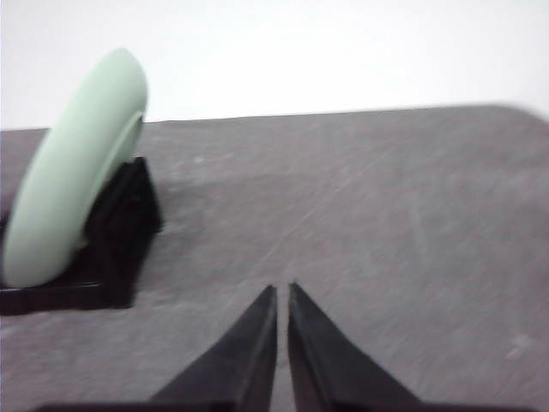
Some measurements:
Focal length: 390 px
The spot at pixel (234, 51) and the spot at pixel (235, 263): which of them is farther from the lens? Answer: the spot at pixel (234, 51)
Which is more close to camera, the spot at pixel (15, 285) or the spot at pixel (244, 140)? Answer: the spot at pixel (15, 285)
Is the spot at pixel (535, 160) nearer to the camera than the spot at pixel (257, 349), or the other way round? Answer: the spot at pixel (257, 349)
